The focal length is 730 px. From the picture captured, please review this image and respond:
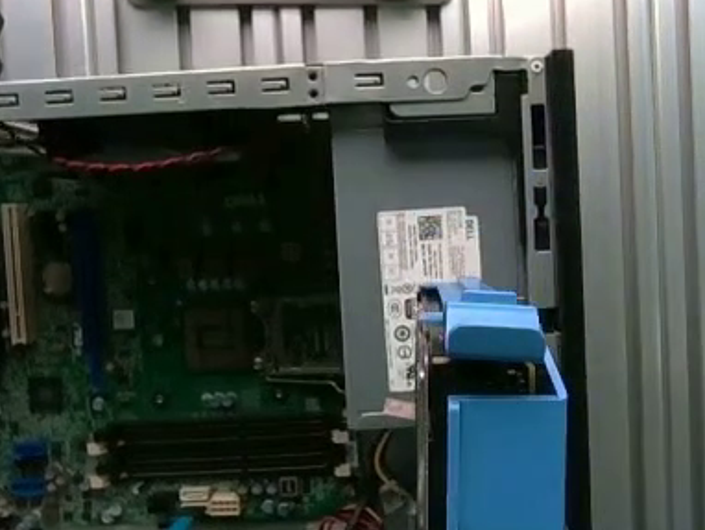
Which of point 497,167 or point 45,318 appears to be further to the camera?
point 45,318

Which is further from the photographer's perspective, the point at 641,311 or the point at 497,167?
the point at 641,311

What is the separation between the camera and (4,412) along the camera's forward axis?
47.7 centimetres

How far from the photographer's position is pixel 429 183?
0.31 meters

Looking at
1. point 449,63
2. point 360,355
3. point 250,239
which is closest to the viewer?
point 449,63

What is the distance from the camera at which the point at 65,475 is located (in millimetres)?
475

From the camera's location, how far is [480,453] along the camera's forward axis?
113mm

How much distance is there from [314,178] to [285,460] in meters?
0.17

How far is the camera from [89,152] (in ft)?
1.05

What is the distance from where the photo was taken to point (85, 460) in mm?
474

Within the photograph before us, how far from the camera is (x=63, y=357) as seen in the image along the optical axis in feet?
1.55

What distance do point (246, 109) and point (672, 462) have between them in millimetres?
353

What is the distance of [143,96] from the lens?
0.30 metres

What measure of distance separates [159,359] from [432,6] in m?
0.28

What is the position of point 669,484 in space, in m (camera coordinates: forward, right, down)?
(0.458, 0.207, 0.144)

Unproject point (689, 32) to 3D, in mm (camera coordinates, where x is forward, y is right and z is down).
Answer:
(446, 215, -149)

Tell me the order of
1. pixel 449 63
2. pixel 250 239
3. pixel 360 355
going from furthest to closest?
pixel 250 239, pixel 360 355, pixel 449 63

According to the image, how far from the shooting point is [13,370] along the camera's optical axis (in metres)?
0.47

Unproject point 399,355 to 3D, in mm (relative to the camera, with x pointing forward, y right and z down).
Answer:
(313, 21, 39)

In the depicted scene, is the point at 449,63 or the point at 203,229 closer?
the point at 449,63

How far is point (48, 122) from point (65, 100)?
0.048 ft

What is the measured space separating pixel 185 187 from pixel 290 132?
0.07 metres

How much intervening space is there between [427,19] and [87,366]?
30.4 cm
